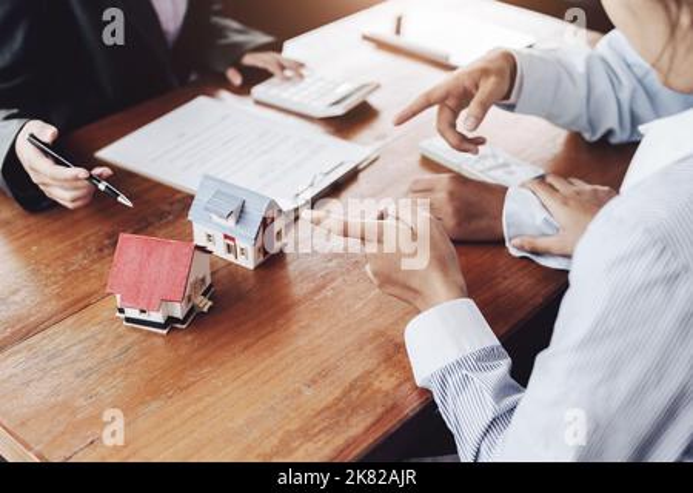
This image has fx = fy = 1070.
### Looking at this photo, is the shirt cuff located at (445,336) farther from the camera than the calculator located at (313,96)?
No.

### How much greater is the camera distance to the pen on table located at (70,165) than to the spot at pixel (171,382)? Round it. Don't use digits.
Twenty centimetres.

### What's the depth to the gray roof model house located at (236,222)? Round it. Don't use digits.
One hundred twelve centimetres.

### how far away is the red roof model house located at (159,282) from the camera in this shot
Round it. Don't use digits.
One hundred five centimetres.

